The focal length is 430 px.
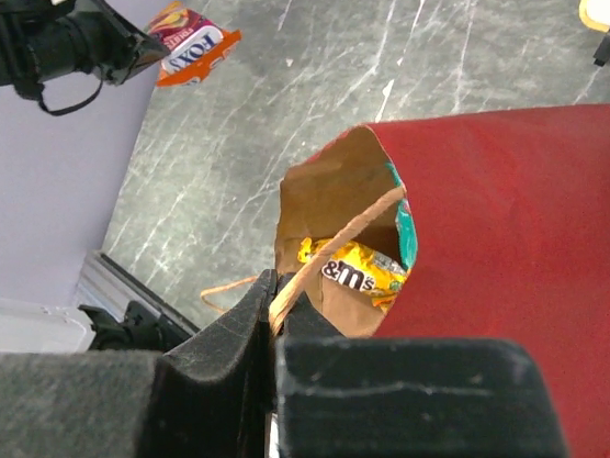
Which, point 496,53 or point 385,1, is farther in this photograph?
point 385,1

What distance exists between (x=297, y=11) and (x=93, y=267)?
62.4 centimetres

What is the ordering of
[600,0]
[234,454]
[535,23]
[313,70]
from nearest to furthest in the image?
[234,454]
[600,0]
[535,23]
[313,70]

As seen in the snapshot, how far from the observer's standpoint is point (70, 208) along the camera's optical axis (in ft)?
2.705

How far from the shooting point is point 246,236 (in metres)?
0.646

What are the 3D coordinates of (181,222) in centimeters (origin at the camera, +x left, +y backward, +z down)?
(21.2, -73.5, -1.1)

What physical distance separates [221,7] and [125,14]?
0.185m

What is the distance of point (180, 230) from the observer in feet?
2.409

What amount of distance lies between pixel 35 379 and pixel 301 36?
2.216ft

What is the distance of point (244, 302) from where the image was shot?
0.112 metres

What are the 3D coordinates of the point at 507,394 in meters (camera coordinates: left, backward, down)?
(-0.015, -0.032, 0.012)

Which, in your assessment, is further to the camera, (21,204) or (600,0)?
(21,204)

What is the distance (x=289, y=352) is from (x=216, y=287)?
2.135 feet

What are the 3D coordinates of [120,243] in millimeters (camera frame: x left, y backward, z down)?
(361, -833, 28)

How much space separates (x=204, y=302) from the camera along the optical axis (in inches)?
26.59

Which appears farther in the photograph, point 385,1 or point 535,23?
point 385,1

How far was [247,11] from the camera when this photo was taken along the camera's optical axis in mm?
714

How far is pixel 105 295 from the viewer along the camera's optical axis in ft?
2.713

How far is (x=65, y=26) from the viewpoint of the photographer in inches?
17.06

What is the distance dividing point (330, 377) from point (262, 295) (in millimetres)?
85

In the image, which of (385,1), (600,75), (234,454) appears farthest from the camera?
(385,1)

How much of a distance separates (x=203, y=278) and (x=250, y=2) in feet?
1.516

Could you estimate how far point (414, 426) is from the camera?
0.030 metres
